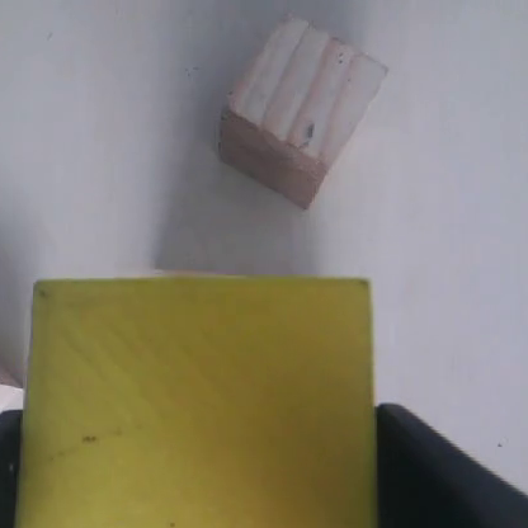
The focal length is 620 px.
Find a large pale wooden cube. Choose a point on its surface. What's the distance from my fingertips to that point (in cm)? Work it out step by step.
Where the fingertips would meet: pixel (202, 454), depth ≈ 12.0 cm
Large pale wooden cube: pixel (301, 100), depth ≈ 25.1 cm
Forward = object depth − fingertip depth = 25.1 − 12.0 = 13.1 cm
Right of the fingertips ≈ 4.1 cm
Down from the fingertips ≈ -10.5 cm
Distance = √(forward² + right² + down²) = √(13.1² + 4.1² + (-10.5)²) = 17.3 cm
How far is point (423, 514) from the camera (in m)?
0.095
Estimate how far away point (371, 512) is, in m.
0.100
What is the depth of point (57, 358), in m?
0.106
